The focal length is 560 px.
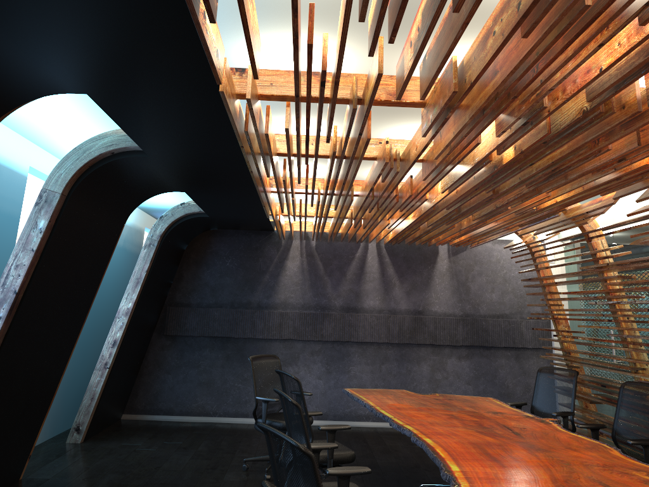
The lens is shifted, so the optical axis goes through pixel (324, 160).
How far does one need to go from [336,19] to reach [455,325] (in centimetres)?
718

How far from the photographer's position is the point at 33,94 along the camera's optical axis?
3.42 metres

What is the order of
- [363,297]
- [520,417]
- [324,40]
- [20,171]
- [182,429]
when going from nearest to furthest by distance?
[324,40], [520,417], [20,171], [182,429], [363,297]

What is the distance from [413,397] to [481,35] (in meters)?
5.15

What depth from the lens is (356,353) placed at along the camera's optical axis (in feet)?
30.1

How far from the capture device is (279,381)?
6778 mm

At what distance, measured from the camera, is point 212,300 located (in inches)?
366

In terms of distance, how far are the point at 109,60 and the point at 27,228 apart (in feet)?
7.71

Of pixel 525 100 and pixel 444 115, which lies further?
pixel 444 115

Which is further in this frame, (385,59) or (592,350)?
(592,350)

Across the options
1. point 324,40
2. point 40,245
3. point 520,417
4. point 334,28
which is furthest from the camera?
point 520,417

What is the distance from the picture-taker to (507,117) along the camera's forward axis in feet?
11.3

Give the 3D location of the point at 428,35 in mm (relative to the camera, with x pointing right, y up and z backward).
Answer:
(439, 528, -2353)

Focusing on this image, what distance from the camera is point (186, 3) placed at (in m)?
2.19

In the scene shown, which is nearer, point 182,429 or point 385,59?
point 385,59

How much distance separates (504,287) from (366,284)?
7.85ft

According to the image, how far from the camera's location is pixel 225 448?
724cm

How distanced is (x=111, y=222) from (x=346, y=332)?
187 inches

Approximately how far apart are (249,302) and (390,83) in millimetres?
6615

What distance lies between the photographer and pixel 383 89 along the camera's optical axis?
3597mm

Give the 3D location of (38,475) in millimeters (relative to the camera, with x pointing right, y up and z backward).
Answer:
(-2989, -3297, -5806)

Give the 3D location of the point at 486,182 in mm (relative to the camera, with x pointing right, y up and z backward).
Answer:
(1437, -203, -4932)

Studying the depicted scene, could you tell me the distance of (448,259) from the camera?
9.64 m
